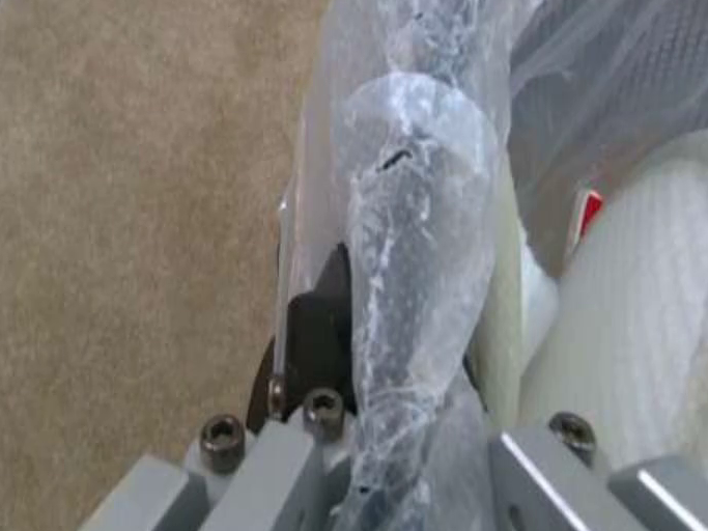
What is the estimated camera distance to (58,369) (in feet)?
1.220

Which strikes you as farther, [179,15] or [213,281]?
[179,15]

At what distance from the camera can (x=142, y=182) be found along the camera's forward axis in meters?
0.455

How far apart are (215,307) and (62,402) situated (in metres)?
0.130

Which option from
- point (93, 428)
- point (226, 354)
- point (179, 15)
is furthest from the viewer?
point (179, 15)

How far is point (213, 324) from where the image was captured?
1.376 ft

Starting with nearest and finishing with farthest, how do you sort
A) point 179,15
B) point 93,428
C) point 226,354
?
point 93,428
point 226,354
point 179,15

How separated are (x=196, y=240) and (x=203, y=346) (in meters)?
0.079

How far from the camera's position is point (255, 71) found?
54.1 cm

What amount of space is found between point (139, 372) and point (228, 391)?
0.071 metres

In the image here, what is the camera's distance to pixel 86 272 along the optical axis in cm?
40.8

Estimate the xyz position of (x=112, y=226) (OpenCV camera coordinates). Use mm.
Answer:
(-214, -26, 430)

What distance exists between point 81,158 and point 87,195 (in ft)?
0.110

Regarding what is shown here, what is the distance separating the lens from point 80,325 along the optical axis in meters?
0.390

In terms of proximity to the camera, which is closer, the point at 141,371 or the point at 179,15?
the point at 141,371

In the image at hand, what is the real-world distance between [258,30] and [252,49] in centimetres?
2.5

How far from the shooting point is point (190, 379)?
397mm

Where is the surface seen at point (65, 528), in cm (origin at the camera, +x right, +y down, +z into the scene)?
(-20.3, 13.9, 33.3)

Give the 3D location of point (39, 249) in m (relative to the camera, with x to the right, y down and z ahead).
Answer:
(-0.267, -0.011, 0.406)

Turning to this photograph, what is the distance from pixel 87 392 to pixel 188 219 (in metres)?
0.143

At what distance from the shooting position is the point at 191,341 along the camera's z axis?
16.07 inches

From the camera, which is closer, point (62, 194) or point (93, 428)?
point (93, 428)

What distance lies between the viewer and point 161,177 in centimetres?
46.1
